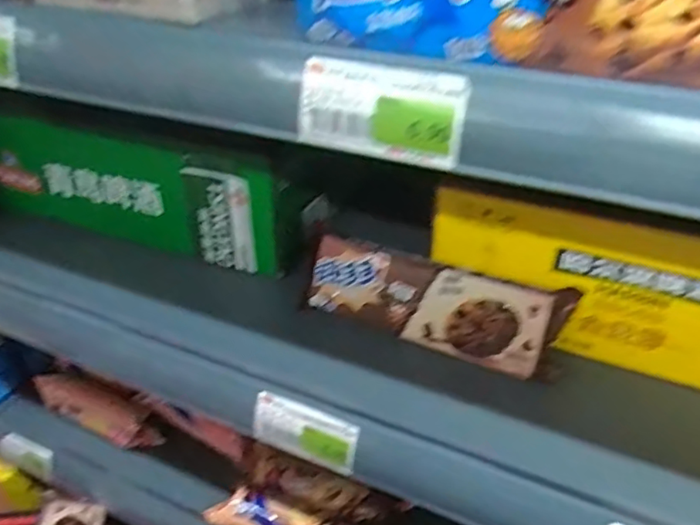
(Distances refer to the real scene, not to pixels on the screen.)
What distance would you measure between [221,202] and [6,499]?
620mm

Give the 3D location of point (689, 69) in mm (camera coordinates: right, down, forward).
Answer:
(129, -73, 229)

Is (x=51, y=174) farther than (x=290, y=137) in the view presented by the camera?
Yes

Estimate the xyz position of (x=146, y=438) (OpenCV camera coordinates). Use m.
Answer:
(-0.222, 0.192, 0.658)

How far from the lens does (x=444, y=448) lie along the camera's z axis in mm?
406

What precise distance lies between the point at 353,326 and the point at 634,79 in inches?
12.17

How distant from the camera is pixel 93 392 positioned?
0.70 meters

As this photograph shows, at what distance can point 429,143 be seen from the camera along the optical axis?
27.4 centimetres

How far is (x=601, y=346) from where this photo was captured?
458mm

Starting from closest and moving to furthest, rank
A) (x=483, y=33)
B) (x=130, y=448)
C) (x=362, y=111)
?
(x=483, y=33), (x=362, y=111), (x=130, y=448)

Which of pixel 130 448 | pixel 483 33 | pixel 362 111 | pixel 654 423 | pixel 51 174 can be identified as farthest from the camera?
pixel 130 448

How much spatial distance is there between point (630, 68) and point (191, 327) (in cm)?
37.3

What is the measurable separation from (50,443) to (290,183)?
1.399ft

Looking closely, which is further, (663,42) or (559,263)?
(559,263)

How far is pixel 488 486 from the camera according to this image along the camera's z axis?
400mm

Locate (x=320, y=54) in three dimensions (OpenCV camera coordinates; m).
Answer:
(-0.014, -0.099, 0.288)

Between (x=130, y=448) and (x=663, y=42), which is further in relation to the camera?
(x=130, y=448)

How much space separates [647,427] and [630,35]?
13.77 inches

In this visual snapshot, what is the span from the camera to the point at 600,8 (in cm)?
23.1

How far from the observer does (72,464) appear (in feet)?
2.20

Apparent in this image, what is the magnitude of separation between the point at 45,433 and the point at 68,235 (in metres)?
0.24

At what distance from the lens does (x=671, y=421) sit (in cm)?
46.7

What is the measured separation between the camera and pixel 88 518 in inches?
25.89
